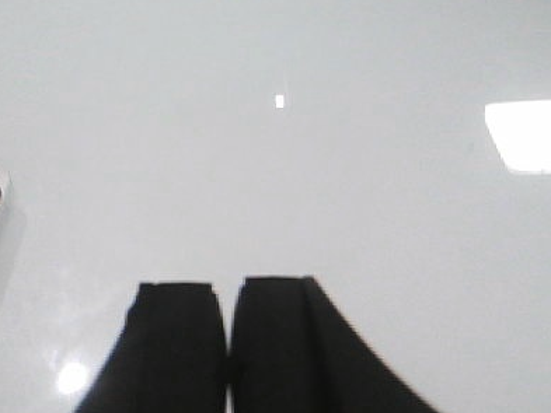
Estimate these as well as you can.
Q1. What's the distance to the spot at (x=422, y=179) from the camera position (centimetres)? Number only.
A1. 49.0

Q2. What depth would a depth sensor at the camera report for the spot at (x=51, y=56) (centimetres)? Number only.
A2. 62.1

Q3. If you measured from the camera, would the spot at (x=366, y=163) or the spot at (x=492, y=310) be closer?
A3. spot at (x=492, y=310)

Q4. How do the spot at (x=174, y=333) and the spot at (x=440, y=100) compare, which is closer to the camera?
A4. spot at (x=174, y=333)

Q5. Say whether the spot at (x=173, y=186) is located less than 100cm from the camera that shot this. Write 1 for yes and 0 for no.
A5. 1

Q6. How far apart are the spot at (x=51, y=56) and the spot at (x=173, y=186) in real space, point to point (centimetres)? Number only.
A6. 22.8

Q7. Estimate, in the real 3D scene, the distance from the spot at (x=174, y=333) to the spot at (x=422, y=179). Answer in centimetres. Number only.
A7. 41.0

